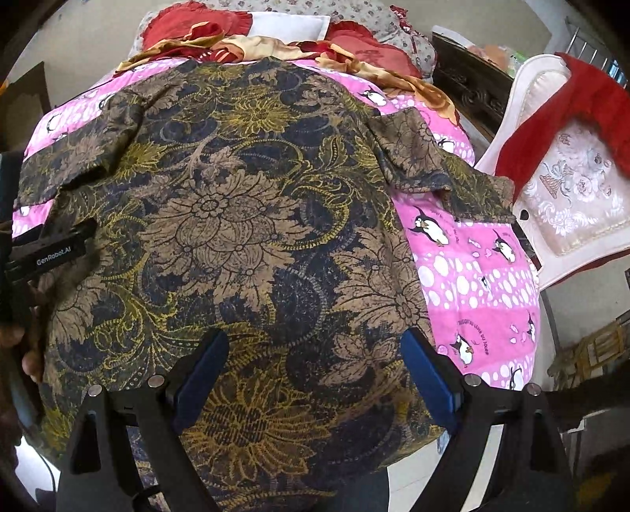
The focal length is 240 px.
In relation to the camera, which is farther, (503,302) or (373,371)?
(503,302)

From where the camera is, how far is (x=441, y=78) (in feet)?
2.897

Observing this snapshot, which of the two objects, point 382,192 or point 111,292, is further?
point 382,192

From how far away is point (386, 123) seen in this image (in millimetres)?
276

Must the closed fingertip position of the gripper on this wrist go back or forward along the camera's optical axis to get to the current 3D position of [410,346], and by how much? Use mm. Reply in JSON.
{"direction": "back", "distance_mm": 28}

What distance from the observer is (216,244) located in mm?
182

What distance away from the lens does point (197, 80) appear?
25.4cm

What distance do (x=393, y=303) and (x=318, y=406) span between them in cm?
9.4

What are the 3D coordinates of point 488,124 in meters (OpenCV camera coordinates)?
(0.785, -0.641, 0.756)

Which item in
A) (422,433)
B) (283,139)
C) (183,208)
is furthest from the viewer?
(283,139)

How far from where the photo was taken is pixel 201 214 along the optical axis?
193 millimetres

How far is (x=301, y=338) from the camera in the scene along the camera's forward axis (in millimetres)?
156

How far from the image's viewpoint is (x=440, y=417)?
65 mm

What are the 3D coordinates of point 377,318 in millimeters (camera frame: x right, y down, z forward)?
(44, 39, 170)

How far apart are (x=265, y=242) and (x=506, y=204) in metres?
0.425

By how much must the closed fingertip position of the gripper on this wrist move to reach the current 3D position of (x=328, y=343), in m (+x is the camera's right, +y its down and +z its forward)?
(0.007, 0.016, 0.027)

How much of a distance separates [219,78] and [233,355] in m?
0.369

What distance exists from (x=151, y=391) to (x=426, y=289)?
234mm

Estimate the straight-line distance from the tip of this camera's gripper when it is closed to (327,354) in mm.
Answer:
32

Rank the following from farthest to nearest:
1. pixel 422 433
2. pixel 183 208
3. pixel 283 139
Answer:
pixel 283 139 > pixel 183 208 > pixel 422 433

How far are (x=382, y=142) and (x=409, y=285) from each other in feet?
0.684

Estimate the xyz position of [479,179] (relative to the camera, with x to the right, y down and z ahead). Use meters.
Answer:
(0.280, -0.146, 0.329)

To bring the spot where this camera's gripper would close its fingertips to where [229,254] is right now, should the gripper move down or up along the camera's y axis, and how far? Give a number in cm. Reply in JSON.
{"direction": "up", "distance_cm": 4.5}

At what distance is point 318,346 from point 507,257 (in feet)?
1.122

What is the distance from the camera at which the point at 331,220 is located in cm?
21.4

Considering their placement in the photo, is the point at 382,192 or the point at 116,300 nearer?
the point at 116,300

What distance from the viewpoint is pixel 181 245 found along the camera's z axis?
175mm
